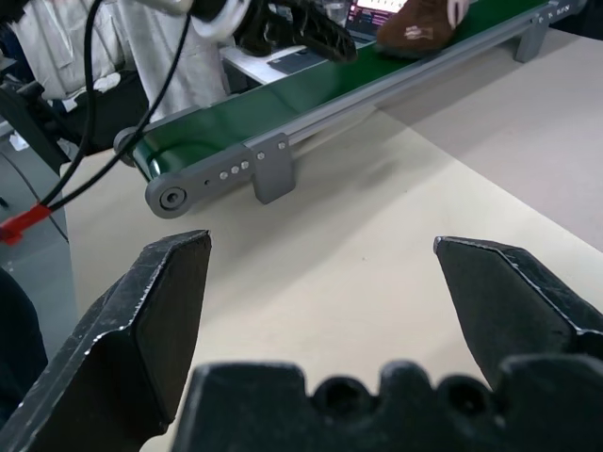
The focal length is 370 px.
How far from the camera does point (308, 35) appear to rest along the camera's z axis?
0.295m

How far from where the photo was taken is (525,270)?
0.070 m

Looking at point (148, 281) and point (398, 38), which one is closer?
point (148, 281)

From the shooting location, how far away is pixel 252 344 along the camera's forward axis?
0.851 ft

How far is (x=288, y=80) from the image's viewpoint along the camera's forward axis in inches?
15.06

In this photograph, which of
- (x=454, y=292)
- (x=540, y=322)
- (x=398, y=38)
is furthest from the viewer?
(x=398, y=38)

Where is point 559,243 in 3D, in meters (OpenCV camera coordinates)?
(0.206, 0.014, 0.288)

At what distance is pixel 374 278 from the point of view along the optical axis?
28.7 centimetres

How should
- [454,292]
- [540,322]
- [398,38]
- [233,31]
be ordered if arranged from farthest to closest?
[398,38], [233,31], [454,292], [540,322]

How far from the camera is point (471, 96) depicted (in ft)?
1.496

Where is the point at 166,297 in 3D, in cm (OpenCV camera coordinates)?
(-2.4, 1.3, 6.8)

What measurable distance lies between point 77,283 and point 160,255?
0.300m

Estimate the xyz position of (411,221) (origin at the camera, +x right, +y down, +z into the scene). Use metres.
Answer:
(0.100, -0.003, 0.324)

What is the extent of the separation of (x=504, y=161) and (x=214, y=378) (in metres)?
0.394

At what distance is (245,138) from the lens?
31.2 cm

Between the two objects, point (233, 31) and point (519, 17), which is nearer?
point (233, 31)

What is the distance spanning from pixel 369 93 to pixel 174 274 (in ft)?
1.076

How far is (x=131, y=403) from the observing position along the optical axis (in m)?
0.063

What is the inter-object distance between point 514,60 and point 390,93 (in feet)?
0.852

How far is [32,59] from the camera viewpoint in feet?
3.890

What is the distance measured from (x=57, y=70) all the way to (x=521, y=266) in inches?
60.57

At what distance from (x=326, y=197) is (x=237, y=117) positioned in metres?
0.111
